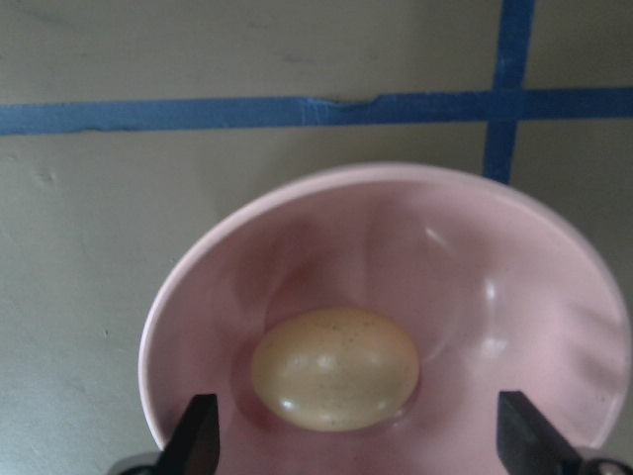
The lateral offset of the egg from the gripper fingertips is 0.8 cm to the left.
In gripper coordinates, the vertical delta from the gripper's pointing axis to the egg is 1.5 cm up.
